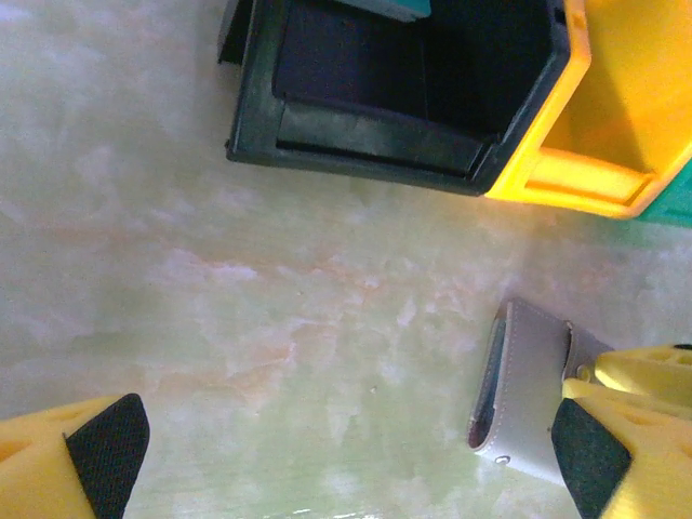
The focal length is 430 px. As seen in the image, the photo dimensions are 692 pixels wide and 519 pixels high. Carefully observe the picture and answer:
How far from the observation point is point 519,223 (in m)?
0.250

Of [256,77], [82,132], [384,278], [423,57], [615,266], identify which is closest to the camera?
[256,77]

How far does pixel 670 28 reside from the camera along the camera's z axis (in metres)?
0.234

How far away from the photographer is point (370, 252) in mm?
200

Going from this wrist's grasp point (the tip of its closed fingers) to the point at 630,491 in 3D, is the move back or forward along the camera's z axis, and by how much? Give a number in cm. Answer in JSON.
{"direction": "back", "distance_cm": 2.6}

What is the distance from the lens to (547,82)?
0.548 feet

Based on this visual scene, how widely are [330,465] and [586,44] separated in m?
0.199

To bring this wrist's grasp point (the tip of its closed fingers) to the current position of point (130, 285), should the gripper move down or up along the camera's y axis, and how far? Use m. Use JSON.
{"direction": "up", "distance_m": 0.020}

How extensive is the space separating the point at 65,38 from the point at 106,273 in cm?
8.9

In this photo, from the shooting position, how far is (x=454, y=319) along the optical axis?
0.216m

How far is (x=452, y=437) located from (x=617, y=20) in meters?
0.266

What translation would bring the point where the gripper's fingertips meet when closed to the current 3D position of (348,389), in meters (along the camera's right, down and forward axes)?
(0.000, 0.027, 0.088)

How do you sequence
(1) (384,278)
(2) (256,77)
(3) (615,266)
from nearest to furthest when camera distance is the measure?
(2) (256,77), (1) (384,278), (3) (615,266)

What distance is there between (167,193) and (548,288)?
8.43 inches

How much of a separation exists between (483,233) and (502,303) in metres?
0.040

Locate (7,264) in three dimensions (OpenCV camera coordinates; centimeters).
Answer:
(-11.0, 0.2, 13.6)

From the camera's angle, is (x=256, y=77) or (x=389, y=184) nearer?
(x=256, y=77)

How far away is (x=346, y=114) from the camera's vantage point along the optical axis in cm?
15.3

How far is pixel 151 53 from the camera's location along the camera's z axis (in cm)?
16.9

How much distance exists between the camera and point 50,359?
0.451 ft

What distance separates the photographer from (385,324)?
0.197 m

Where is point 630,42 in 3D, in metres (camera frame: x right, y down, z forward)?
(0.170, -0.129, 0.251)

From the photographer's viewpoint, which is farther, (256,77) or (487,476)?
(487,476)

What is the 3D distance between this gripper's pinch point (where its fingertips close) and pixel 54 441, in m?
0.055

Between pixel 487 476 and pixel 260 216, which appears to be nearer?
pixel 260 216

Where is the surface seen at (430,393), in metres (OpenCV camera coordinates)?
(0.040, 0.064, 0.202)

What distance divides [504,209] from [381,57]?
109mm
